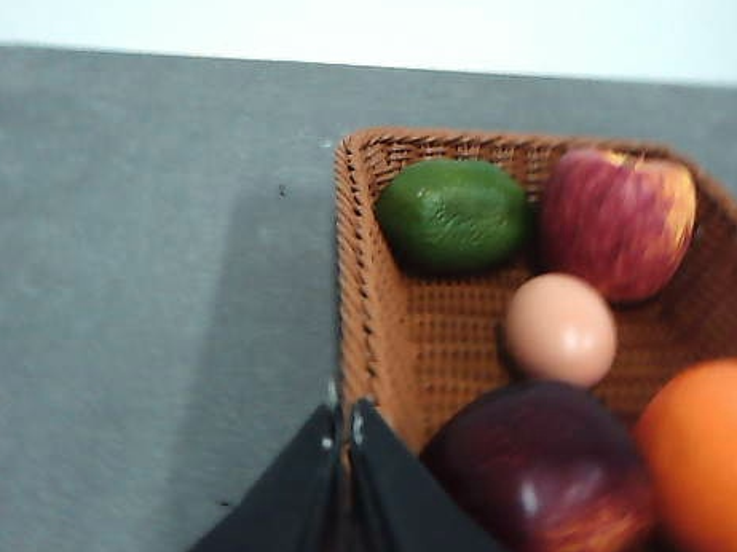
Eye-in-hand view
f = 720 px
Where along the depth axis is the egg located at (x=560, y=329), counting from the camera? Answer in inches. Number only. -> 11.4
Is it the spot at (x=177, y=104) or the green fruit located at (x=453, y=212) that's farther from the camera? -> spot at (x=177, y=104)
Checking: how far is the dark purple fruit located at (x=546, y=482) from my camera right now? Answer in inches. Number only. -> 7.7
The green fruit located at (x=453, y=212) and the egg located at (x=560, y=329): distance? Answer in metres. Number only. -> 0.085
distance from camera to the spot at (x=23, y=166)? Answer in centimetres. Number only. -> 47.0
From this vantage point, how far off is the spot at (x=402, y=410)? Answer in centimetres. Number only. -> 25.4
